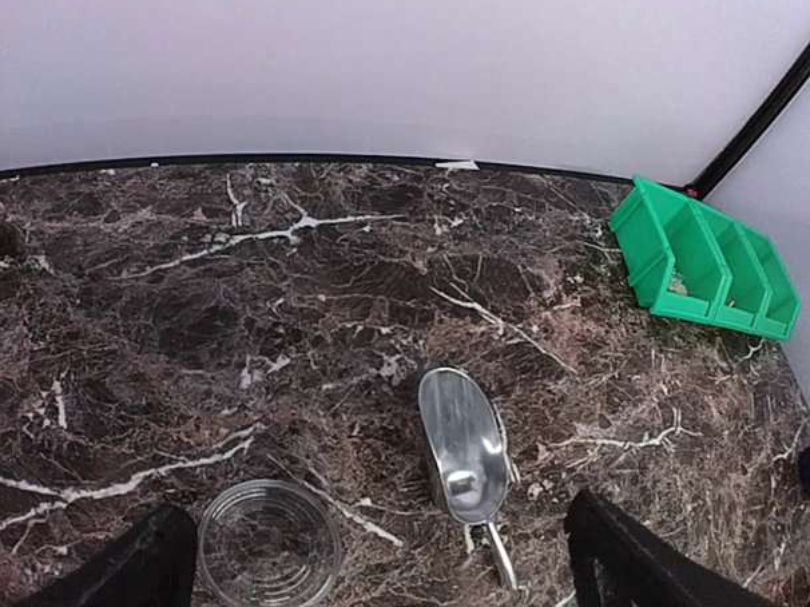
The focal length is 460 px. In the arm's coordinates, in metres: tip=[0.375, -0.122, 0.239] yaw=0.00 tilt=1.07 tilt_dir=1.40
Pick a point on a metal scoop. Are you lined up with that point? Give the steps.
Metal scoop: pixel (461, 432)
Spot straight below the gripper: (286, 559)
Gap right in the picture ≈ 0.111 m
Gap up in the picture ≈ 0.087 m
Picture right, in the arm's axes = (cos(yaw), sin(yaw)) = (cos(0.00), sin(0.00)) = (1.000, 0.000)
Picture up, in the arm's axes = (-sin(yaw), cos(yaw)) = (0.000, 1.000)
Move = gap right * picture right + gap up * picture up = 0.111 * (1.000, 0.000) + 0.087 * (0.000, 1.000) = (0.111, 0.087) m
Goal = tip + move = (0.375, -0.122) + (0.111, 0.087) = (0.486, -0.035) m
Length of the move = sqrt(0.111^2 + 0.087^2) = 0.141 m
Lined up (within 0.02 m)? 0.141 >= 0.02, so no
